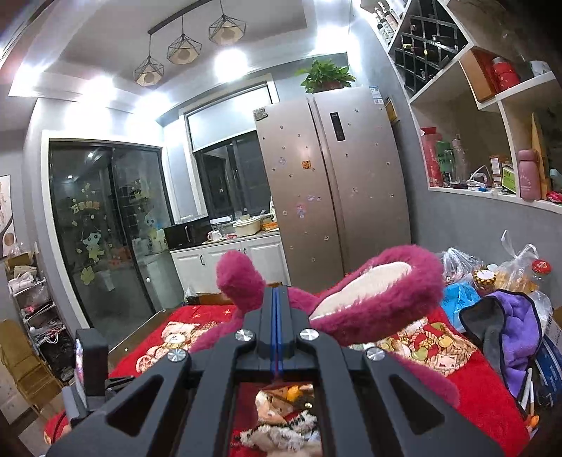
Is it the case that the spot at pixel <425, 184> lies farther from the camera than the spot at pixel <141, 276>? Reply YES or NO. NO
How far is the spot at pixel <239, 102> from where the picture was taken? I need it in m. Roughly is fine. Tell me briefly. The spot at pixel <239, 102> sits about 2.1 m away.
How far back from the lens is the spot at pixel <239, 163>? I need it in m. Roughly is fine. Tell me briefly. Estimated at 2.3 m.
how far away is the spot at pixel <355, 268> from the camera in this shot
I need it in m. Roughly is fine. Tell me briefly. About 1.4 m.
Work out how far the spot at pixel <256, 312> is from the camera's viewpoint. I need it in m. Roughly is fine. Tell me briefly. Roughly 0.1 m.
